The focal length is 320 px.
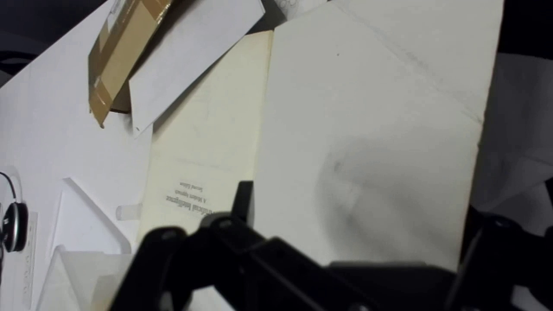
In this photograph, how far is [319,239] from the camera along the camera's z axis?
0.222 m

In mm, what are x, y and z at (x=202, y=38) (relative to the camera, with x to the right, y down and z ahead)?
(-82, -128, 341)

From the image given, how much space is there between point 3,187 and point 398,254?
1.278 meters

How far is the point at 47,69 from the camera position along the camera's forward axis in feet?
2.780

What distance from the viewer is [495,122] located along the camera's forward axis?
0.684 feet

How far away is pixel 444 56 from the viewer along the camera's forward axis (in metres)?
0.183

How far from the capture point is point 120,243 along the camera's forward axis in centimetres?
49.8

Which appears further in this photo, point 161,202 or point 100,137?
point 100,137

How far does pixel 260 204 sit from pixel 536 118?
19.6cm

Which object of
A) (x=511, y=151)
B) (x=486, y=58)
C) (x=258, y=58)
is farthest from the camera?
(x=258, y=58)

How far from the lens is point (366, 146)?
0.677ft

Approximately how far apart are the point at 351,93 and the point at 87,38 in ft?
2.199

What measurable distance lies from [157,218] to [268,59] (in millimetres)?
224

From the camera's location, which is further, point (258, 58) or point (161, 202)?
point (161, 202)

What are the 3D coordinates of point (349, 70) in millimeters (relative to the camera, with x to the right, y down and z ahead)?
(49, -60, 221)

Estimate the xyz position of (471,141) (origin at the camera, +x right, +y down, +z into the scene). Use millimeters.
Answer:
(102, -9, 169)

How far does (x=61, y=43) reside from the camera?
2.573 feet

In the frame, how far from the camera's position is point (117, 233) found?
516mm

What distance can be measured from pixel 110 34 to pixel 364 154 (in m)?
0.431

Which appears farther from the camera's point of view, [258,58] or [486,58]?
[258,58]

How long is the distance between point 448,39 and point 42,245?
92.2 cm

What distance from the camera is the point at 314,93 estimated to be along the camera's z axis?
9.38 inches

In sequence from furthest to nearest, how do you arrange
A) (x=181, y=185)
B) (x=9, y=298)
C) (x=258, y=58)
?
(x=9, y=298) → (x=181, y=185) → (x=258, y=58)
